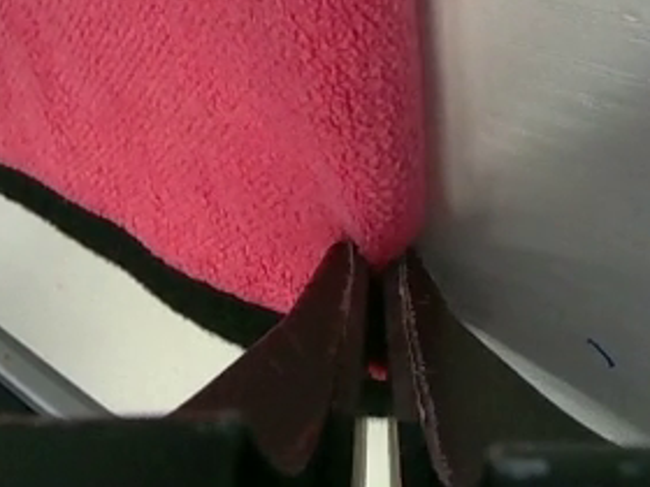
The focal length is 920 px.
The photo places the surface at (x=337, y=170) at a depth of 132 millimetres.
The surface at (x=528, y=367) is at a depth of 144 millimetres.
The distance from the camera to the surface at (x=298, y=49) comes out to 125 millimetres.
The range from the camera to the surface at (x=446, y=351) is 101 millimetres.
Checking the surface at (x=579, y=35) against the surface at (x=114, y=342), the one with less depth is the surface at (x=579, y=35).
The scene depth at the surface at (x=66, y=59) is 171 millimetres.
